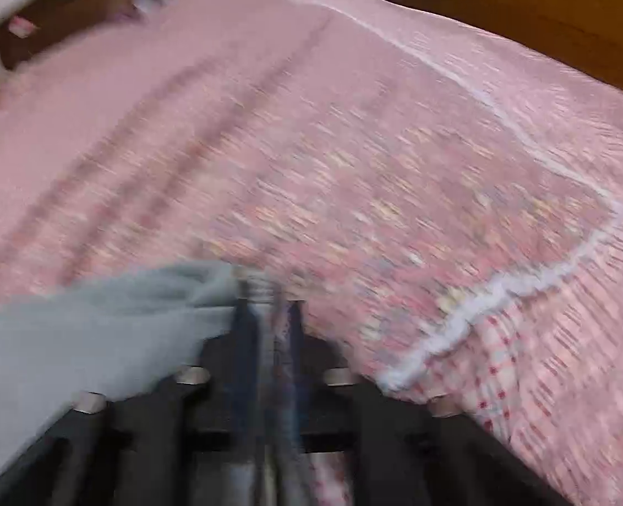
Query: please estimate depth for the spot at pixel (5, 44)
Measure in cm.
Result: 104.5 centimeters or so.
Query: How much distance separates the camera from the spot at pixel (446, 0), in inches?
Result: Close to 52.9 inches.
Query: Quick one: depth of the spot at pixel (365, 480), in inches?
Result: Somewhere near 2.1 inches.
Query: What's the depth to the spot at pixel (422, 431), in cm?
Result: That's 6.3 centimeters.
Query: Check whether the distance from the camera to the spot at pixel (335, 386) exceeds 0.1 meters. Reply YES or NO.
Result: NO
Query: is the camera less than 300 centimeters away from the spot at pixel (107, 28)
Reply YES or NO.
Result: YES
